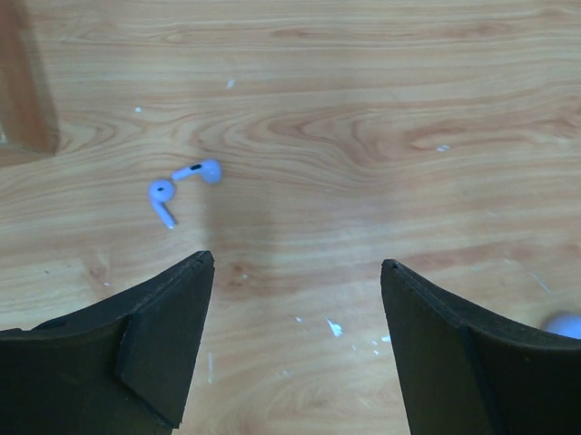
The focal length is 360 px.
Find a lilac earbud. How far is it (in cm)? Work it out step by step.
Location: (209, 169)
Edge pixels: (175, 171), (221, 171)
Size in pixels = 221 − 175 = 46 px
True size ≈ 3.0 cm
Depth = focal length × true size ÷ size in pixels = 360 × 3.0 ÷ 46 = 23.5 cm
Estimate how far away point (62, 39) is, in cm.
22.9
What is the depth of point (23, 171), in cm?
22.8
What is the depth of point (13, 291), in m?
0.228
